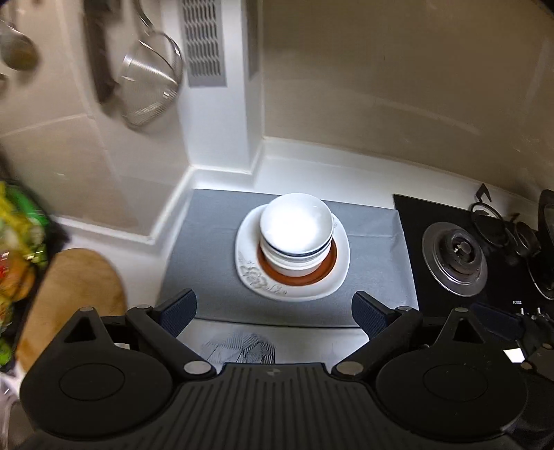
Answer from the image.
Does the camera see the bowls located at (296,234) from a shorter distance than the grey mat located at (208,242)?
yep
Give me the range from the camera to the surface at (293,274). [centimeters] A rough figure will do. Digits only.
45
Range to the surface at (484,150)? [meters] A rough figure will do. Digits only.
0.54
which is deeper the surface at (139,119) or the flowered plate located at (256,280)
flowered plate located at (256,280)
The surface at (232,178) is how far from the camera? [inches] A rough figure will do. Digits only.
24
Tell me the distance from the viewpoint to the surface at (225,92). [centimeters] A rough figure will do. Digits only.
44
